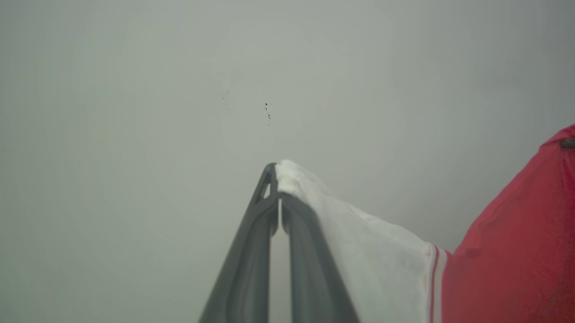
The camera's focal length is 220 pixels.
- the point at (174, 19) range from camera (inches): 16.0
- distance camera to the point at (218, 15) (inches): 16.4
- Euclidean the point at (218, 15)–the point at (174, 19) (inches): 3.3
